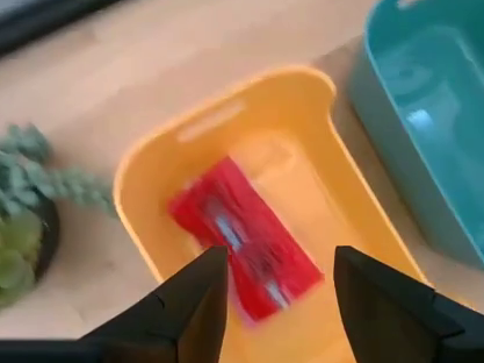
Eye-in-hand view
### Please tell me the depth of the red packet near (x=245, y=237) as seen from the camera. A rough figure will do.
~10 inches.

